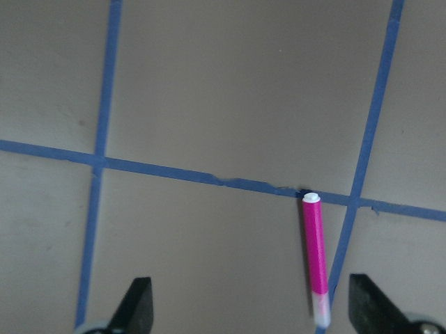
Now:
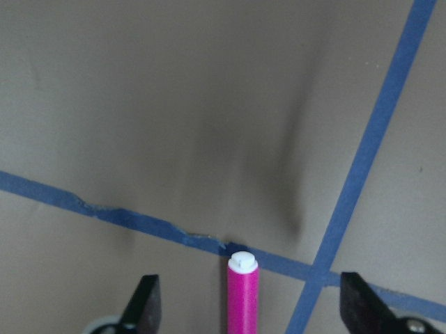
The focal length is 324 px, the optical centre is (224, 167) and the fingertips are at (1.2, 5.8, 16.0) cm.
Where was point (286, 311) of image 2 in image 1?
[338, 226]
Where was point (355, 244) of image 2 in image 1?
[372, 180]
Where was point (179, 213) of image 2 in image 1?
[271, 177]
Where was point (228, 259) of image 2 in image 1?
[302, 199]
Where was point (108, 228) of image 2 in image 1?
[232, 191]
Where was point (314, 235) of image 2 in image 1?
[348, 178]
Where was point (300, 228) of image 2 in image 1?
[340, 175]
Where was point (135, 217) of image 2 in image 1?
[246, 182]
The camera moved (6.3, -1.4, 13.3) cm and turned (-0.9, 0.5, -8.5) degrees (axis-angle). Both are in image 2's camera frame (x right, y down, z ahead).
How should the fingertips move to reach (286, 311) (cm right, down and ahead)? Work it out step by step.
In image 1: (338, 226)
Lens distortion: small
With the camera's turn undone = (338, 226) rotated by (0.9, -0.5, 8.5) degrees = (325, 236)
Disparity in y = 236 − 311 = -75 px
Pixels from centre = 236 − 167 = 69 px
Depth = (focal length × move down − pixels from centre × move ahead) ÷ disparity = (324 × (-1.4) − 69 × 13.3) ÷ (-75) = (-453.6 − 917.7) ÷ (-75) = -1371.3 ÷ (-75) = 18.3 cm
Right of the camera = (x − centre x) × depth ÷ focal length = (286 − 224) × 18.3 ÷ 324 = 3.5 cm
Down from the camera = (y − centre y) × depth ÷ focal length = (311 − 167) × 18.3 ÷ 324 = 8.1 cm
From the fingertips = (right, down, depth) − fingertips = (3.5, 8.1, 18.3) − (1.2, 5.8, 16.0) = (2.3, 2.3, 2.3) cm
Would closing now pinch that exact spot? no
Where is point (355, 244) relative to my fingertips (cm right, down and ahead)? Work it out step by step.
In image 1: (372, 180)
Lens distortion: small
With the camera's turn undone = (372, 180) rotated by (0.9, -0.5, 8.5) degrees = (365, 196)
Disparity in y = 196 − 244 = -48 px
Pixels from centre = 196 − 167 = 29 px
Depth = (focal length × move down − pixels from centre × move ahead) ÷ disparity = (324 × (-1.4) − 29 × 13.3) ÷ (-48) = (-453.6 − 385.7) ÷ (-48) = -839.3 ÷ (-48) = 17.5 cm
Right of the camera = (x − centre x) × depth ÷ focal length = (355 − 224) × 17.5 ÷ 324 = 7.1 cm
Down from the camera = (y − centre y) × depth ÷ focal length = (244 − 167) × 17.5 ÷ 324 = 4.2 cm
From the fingertips = (right, down, depth) − fingertips = (7.1, 4.2, 17.5) − (1.2, 5.8, 16.0) = (5.9, -1.6, 1.5) cm
Would closing now pinch that exact spot? no
